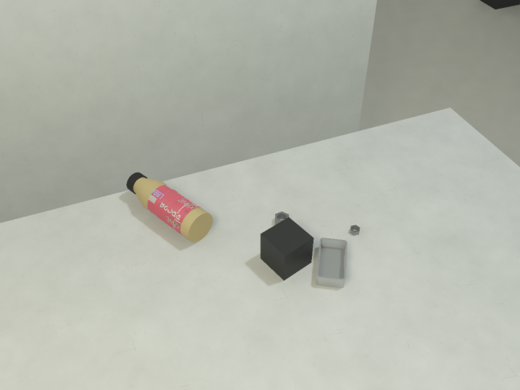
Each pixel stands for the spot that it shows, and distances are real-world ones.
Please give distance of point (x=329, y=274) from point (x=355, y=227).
9 centimeters
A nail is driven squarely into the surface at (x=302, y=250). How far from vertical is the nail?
90°
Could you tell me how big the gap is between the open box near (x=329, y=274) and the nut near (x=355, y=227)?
3 centimeters
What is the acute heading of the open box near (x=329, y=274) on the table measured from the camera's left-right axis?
81°
